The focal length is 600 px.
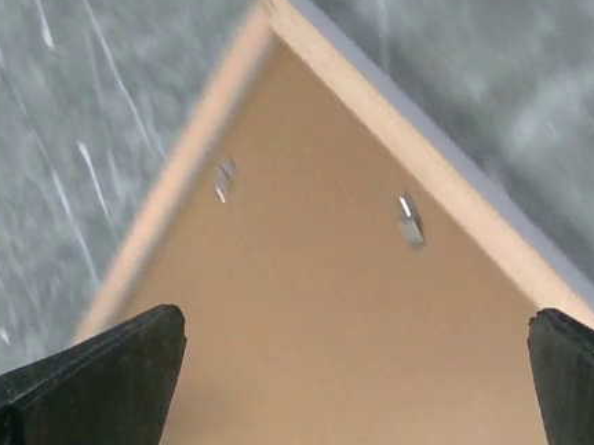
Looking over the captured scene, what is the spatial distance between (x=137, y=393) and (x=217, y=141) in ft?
0.71

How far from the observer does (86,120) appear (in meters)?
0.40

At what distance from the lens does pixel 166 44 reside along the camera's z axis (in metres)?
0.34

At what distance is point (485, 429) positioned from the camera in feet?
0.87

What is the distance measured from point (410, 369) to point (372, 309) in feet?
0.11

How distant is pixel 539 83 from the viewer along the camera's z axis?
8.75 inches

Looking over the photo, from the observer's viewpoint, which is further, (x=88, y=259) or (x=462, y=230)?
(x=88, y=259)

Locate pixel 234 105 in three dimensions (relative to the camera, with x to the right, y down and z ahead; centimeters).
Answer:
(-3.0, -5.9, 31.3)

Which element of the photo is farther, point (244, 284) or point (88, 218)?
point (88, 218)

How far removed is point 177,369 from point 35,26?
1.091 feet

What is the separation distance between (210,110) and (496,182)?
0.510 feet

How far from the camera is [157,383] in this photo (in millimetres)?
136

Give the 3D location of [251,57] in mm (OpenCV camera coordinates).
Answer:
(-21, -80, 298)

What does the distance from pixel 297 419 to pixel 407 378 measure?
81 mm

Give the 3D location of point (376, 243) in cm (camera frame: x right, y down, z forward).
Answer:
(3.8, 1.0, 27.9)

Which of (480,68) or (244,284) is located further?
(244,284)

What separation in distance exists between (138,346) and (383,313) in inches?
6.98

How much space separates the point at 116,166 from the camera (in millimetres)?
387

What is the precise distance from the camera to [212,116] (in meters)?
0.32

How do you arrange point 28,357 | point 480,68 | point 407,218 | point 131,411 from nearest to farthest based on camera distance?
1. point 131,411
2. point 480,68
3. point 407,218
4. point 28,357

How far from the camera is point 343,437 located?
0.32 metres

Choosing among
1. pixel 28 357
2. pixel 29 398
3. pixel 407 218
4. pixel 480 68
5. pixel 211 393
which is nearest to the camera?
pixel 29 398

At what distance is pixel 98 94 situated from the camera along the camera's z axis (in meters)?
0.38
